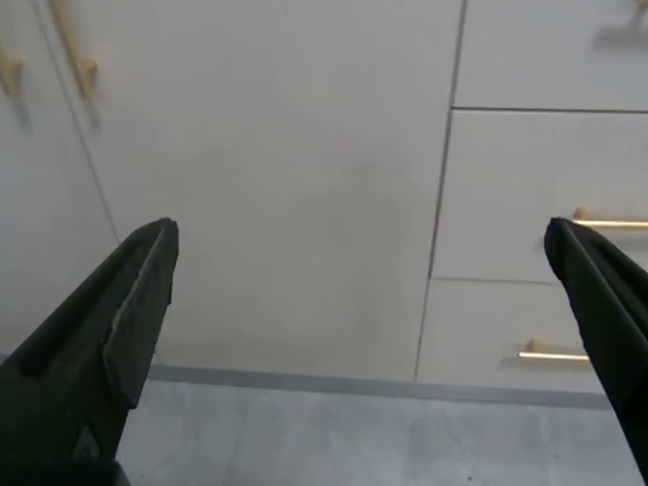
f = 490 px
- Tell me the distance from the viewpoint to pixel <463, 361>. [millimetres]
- 595 millimetres
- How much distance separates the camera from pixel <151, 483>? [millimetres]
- 673 millimetres
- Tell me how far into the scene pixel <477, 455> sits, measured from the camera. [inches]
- 25.7 inches
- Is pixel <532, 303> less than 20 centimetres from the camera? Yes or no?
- No
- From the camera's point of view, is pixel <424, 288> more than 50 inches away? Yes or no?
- No
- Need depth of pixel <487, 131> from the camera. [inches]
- 16.5 inches
